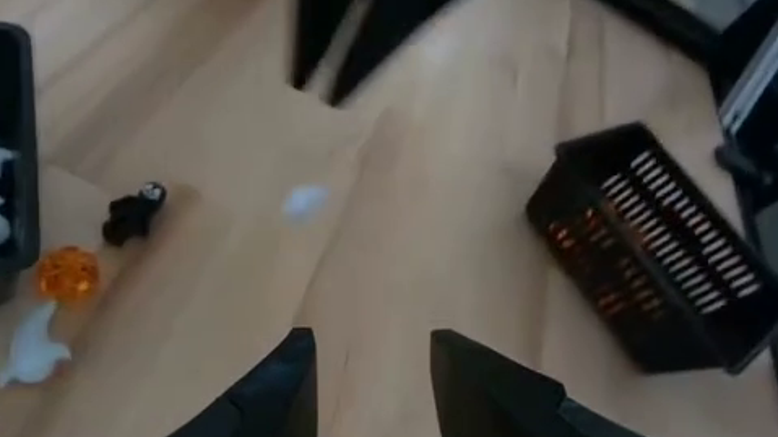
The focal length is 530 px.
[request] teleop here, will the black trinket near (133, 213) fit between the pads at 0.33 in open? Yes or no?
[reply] No
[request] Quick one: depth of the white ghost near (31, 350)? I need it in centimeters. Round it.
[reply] Close to 20 cm.
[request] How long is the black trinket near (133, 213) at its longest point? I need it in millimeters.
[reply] Estimated 31 mm.
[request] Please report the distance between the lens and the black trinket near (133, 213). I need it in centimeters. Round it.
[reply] 24 cm.
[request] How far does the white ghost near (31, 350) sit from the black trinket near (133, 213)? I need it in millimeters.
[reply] Roughly 73 mm in a straight line.
